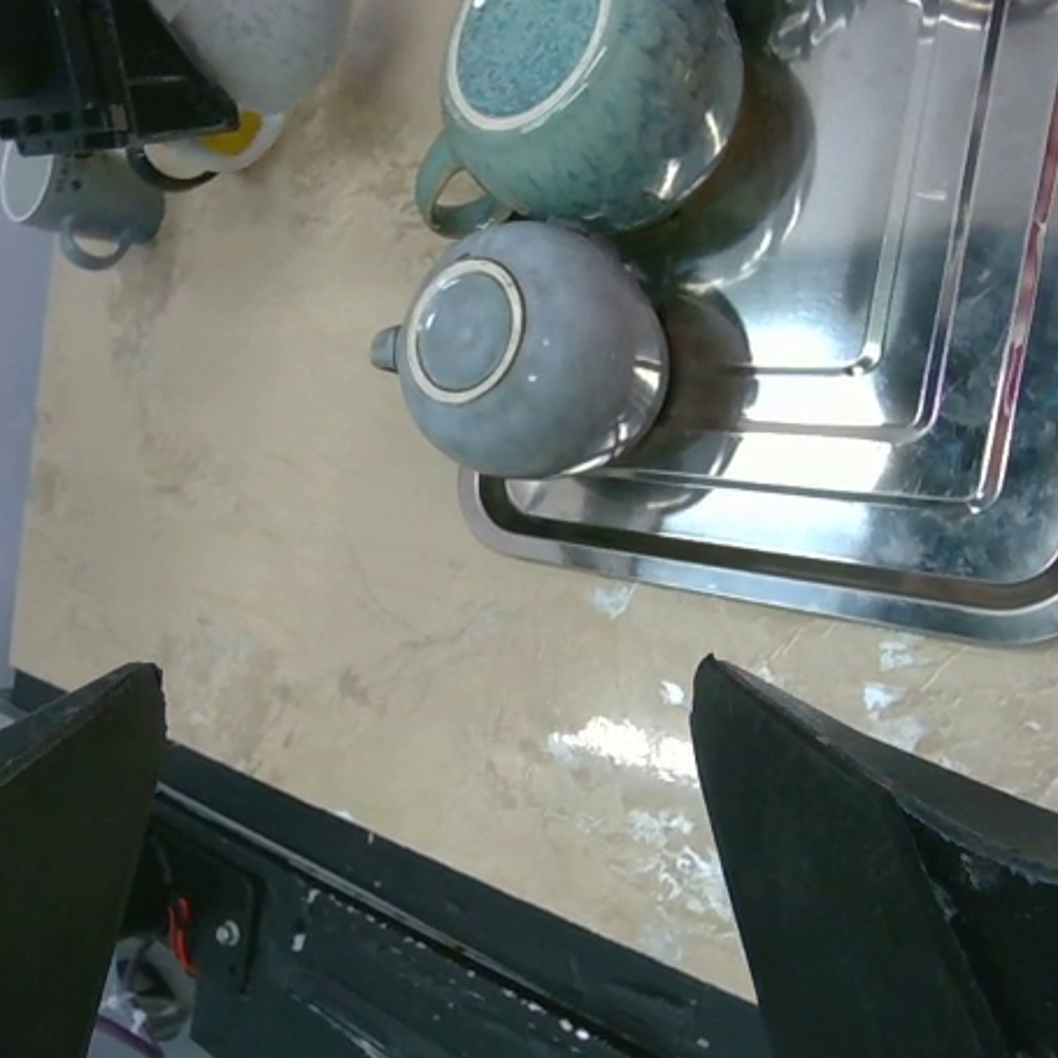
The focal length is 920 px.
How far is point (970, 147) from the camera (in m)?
0.303
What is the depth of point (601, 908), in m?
0.384
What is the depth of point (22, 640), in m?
0.741
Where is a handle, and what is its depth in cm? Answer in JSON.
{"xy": [442, 161], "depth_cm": 36.9}
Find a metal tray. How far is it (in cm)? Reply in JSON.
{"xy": [908, 431], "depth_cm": 31.3}
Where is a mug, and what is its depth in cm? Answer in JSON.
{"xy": [591, 110], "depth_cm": 30.7}
